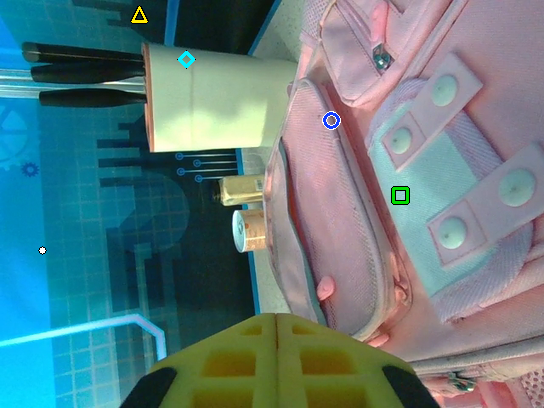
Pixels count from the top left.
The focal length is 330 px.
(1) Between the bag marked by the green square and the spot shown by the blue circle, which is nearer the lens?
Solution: The bag marked by the green square
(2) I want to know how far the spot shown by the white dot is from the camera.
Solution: About 65.4 cm
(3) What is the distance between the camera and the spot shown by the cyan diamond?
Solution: About 39.6 cm
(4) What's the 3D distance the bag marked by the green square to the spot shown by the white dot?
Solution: About 71.3 cm
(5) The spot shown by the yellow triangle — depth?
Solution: About 55.9 cm
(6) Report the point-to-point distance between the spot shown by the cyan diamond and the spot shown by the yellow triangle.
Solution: About 25.5 cm
